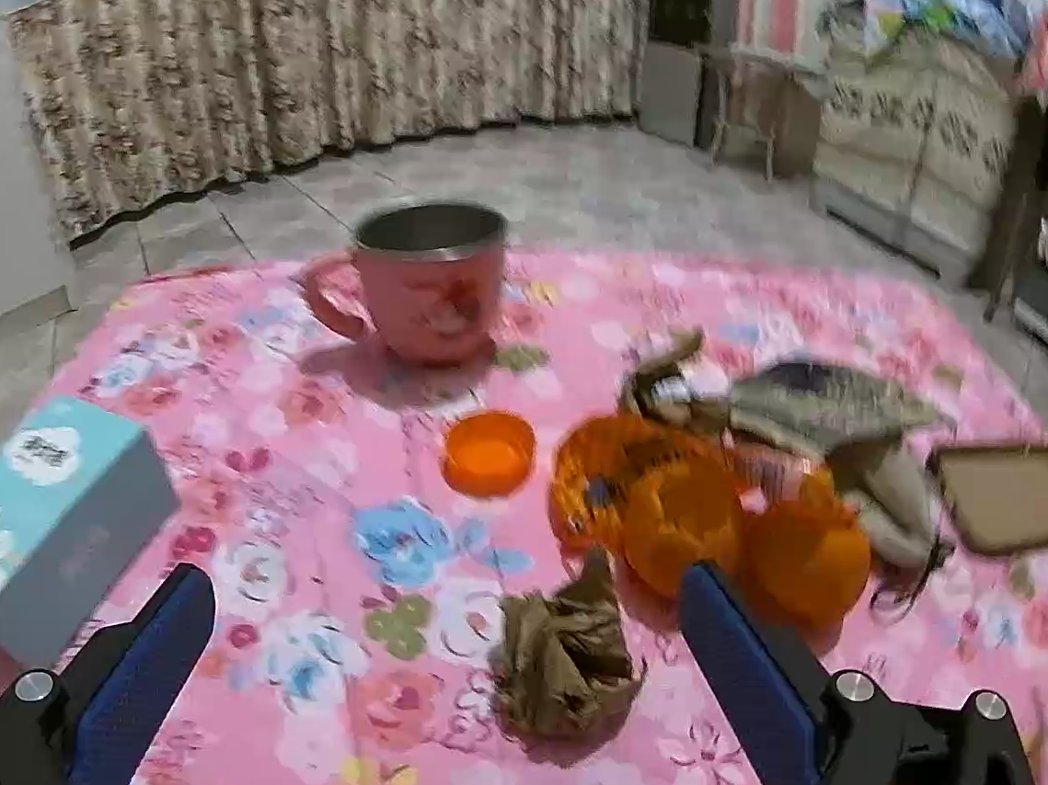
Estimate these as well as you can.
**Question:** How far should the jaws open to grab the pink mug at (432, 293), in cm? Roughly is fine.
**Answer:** Approximately 10 cm.

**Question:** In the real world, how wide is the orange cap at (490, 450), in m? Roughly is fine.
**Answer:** Maybe 0.04 m.

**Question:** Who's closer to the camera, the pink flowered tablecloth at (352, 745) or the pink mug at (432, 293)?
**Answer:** The pink flowered tablecloth is the nearer one.

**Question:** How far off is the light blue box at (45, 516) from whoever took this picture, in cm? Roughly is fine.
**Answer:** The camera is 17 cm from the light blue box at (45, 516).

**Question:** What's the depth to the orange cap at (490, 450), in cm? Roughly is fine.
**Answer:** About 25 cm.

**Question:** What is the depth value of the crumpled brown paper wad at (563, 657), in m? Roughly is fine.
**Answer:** About 0.14 m from the camera.

